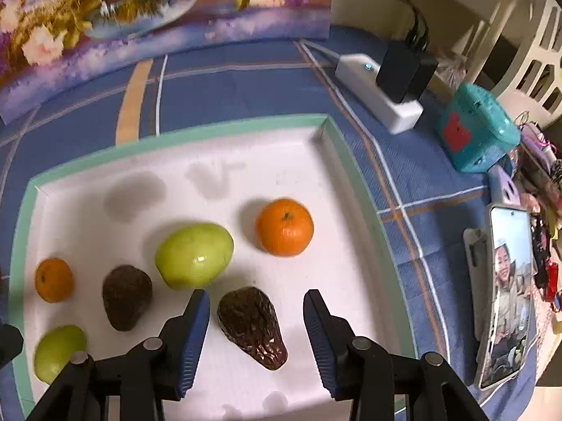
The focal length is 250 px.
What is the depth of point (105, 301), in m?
0.14
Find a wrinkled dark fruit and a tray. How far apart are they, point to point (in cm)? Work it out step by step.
Wrinkled dark fruit: pixel (247, 315), depth ≈ 13.5 cm
Tray: pixel (102, 210), depth ≈ 19.0 cm
Difference in the image plane ≈ 14.2 cm
Depth difference = 19.0 - 13.5 = 5.5 cm
Distance = √(difference in the image plane² + depth difference²) = √(14.2² + 5.5²) = 15.2 cm
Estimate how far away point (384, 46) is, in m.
0.33
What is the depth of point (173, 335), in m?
0.08
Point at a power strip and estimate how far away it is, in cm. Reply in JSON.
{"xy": [357, 71], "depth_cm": 23.3}
